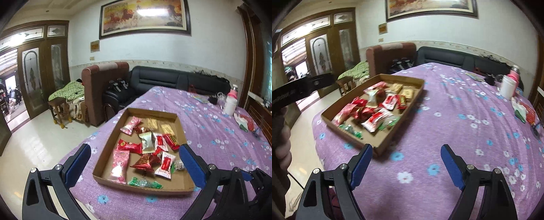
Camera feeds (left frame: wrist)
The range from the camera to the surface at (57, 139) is 4 ft.
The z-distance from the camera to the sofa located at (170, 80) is 5 ft.
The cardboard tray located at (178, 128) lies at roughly 1 ft from the camera.
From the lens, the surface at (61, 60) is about 7 ft away.
